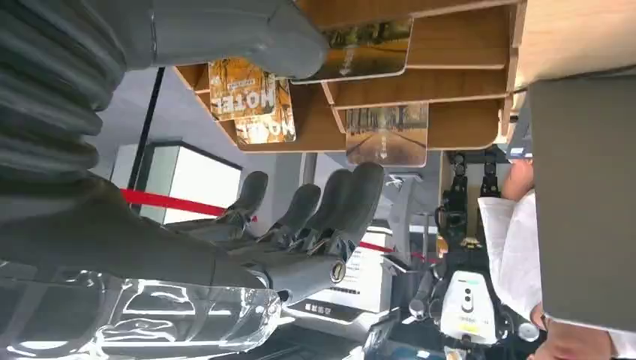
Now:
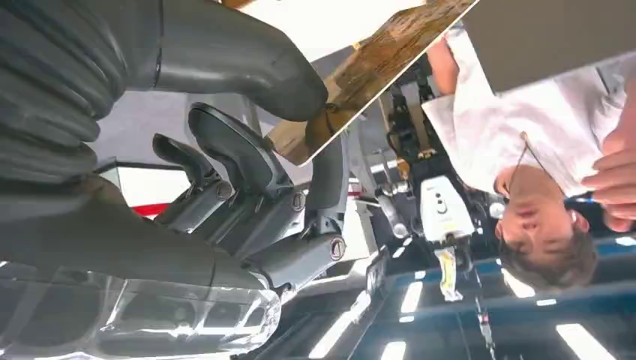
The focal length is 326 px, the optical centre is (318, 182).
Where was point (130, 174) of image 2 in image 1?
[189, 154]
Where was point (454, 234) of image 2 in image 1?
[471, 337]
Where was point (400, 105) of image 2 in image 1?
[460, 185]
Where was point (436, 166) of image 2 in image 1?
[476, 261]
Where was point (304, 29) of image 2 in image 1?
hidden
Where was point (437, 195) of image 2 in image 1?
[467, 290]
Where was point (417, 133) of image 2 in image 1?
[467, 219]
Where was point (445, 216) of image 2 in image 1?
[469, 315]
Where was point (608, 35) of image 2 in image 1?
out of view
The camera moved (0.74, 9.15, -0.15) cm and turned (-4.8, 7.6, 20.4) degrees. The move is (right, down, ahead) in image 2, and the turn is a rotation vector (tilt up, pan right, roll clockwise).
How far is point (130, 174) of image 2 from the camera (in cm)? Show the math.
Match in image 1: (189, 154)
Lens distortion: small
Corrected for the turn = (189, 154) rotated by (4.8, -7.6, -20.4) degrees = (129, 182)
Disparity in y = 182 - 174 = 8 px, too small to triangulate
Depth ~ 330.0 cm
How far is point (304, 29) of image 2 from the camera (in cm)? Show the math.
Match in image 1: hidden, so can't triangulate
Depth ~ 51.2 cm
